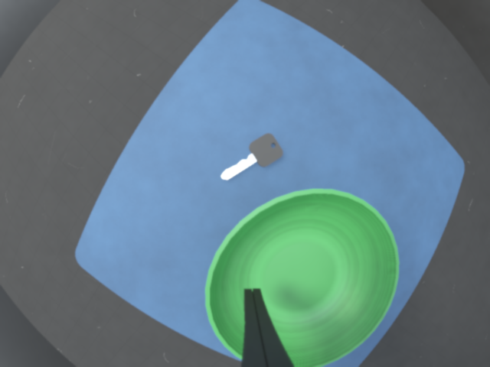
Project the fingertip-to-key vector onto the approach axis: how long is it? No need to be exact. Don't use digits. five centimetres
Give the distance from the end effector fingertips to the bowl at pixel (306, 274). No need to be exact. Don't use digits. seven centimetres
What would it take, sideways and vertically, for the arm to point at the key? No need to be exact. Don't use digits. right: one centimetre, up: nine centimetres
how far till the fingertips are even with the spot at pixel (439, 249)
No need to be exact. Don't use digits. six centimetres
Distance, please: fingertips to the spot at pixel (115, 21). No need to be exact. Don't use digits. twenty-nine centimetres
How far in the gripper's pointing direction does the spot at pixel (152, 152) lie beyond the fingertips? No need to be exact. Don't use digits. five centimetres
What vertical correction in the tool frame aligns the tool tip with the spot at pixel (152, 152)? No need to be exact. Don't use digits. up: ten centimetres
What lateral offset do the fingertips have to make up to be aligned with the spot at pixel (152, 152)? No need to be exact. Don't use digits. left: eight centimetres
